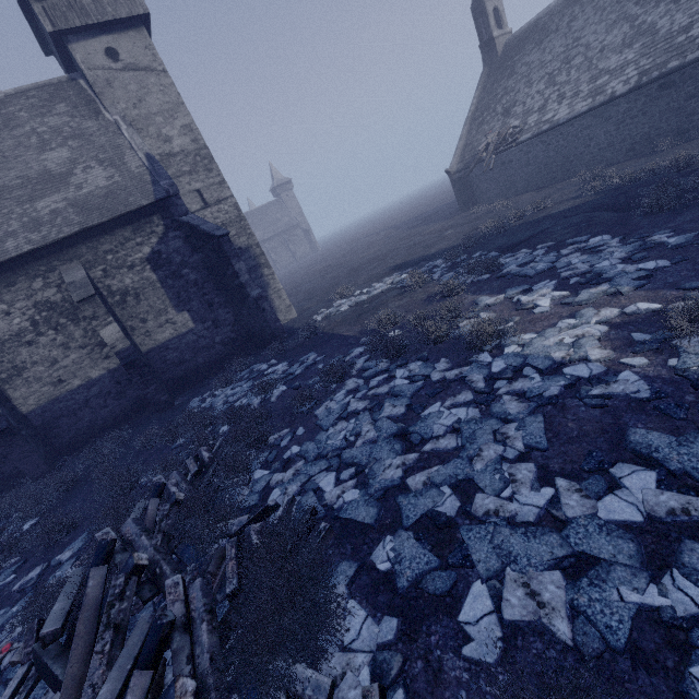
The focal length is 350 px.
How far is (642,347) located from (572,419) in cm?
167

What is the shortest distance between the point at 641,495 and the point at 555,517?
29.3 inches

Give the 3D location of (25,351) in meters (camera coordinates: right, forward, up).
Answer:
(-11.35, 12.25, -0.06)

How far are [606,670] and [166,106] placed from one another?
20381 millimetres

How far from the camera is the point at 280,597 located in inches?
130

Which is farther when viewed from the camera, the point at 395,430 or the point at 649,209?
the point at 649,209

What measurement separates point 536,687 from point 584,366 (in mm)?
3971

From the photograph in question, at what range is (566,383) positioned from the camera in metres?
4.81

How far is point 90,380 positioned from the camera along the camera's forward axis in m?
13.2

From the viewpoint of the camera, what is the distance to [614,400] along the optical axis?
4305 mm

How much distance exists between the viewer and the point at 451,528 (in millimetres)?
3748

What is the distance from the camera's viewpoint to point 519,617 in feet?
8.93

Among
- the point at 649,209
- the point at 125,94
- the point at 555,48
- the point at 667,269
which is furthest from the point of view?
the point at 555,48

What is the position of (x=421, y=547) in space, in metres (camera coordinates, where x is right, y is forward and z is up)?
(0.74, 3.62, -2.05)

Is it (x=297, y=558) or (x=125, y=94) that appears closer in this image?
(x=297, y=558)

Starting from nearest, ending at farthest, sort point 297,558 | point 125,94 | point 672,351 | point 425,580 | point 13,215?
point 425,580
point 297,558
point 672,351
point 13,215
point 125,94

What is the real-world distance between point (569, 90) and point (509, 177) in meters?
4.96

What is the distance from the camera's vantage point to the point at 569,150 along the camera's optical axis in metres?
18.7

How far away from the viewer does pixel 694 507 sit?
2.86 meters

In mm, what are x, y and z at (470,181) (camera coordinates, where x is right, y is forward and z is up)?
(8573, 24828, 11910)

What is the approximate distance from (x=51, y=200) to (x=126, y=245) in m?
2.85

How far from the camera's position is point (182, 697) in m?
2.91
